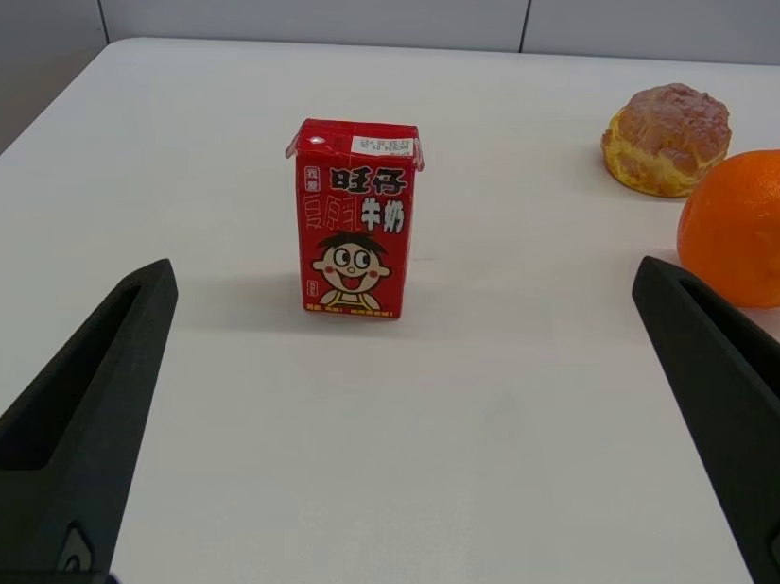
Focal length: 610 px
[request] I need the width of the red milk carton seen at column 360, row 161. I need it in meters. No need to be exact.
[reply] 0.05 meters
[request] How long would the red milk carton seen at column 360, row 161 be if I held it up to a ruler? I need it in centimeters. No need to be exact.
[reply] 9 centimeters
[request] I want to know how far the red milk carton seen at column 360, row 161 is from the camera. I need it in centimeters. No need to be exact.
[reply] 24 centimeters
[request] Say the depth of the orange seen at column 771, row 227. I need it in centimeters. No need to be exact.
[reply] 27 centimeters
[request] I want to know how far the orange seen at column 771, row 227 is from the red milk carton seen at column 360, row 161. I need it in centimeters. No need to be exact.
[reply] 19 centimeters
